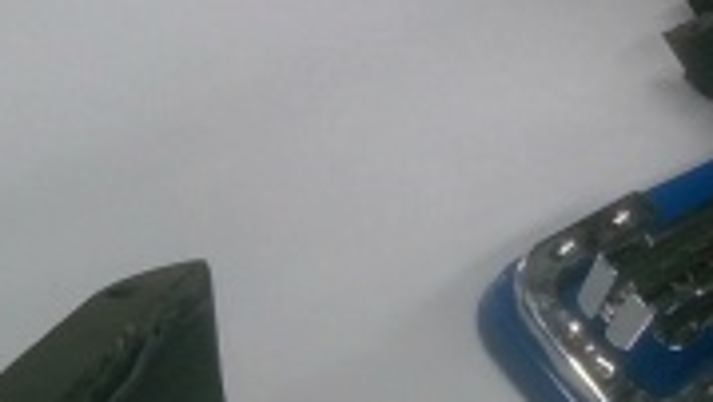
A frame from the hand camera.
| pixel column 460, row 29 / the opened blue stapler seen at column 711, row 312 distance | 12.0 cm |
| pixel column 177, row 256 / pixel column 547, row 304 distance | 8.1 cm |
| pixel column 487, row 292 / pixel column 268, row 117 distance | 7.3 cm |
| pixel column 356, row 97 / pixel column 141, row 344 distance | 15.5 cm |
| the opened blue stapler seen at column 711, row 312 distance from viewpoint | 16.7 cm |
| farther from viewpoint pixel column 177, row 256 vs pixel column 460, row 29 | pixel column 460, row 29 |
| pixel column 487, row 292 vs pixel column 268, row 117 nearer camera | pixel column 487, row 292 |
